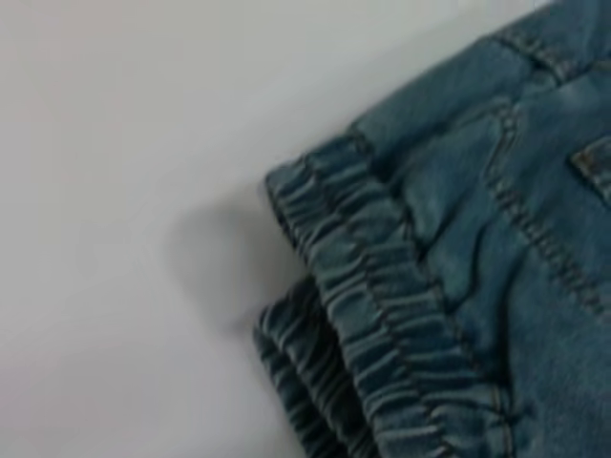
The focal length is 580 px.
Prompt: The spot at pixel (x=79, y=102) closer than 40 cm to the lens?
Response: Yep.

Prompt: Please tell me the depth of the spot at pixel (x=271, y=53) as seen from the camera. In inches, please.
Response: The spot at pixel (x=271, y=53) is at a depth of 11.3 in.

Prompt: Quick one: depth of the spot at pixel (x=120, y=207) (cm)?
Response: The spot at pixel (x=120, y=207) appears at a camera distance of 25.3 cm.

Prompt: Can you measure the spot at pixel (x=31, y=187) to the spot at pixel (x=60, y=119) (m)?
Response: Between the spot at pixel (x=31, y=187) and the spot at pixel (x=60, y=119), the distance is 0.036 m.

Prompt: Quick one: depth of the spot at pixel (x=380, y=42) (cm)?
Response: The spot at pixel (x=380, y=42) is at a depth of 29.4 cm.

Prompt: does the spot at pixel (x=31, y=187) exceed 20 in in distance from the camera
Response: Nope.

